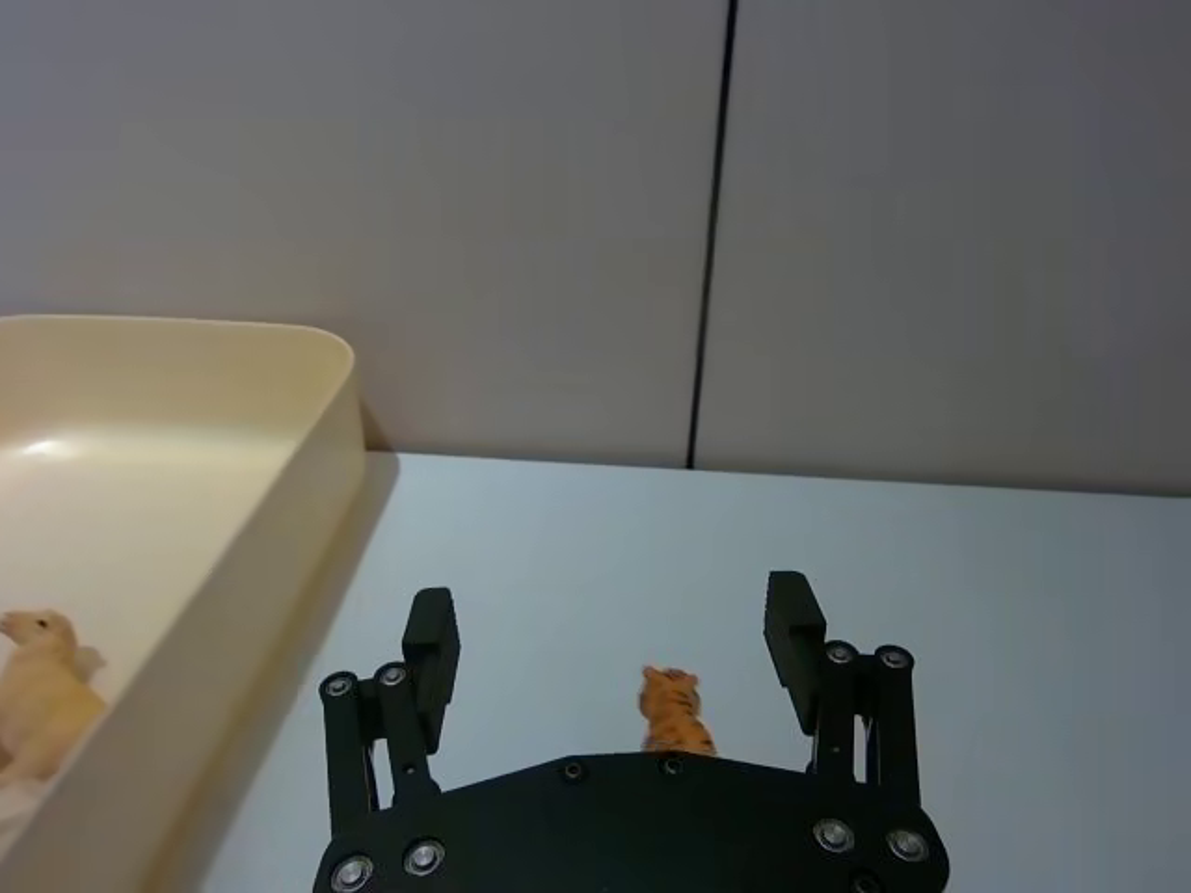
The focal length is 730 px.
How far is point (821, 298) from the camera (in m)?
0.389
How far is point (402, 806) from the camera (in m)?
0.109
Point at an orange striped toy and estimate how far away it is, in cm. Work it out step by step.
Location: (669, 707)
Edge pixels: (641, 710), (700, 710)
Size in the image = 700 - 641 = 59 px
Actual size ≈ 2.1 cm
Distance = focal length × actual size / size in the image = 730 × 2.1 / 59 = 26.0 cm
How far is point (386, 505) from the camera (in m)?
0.405
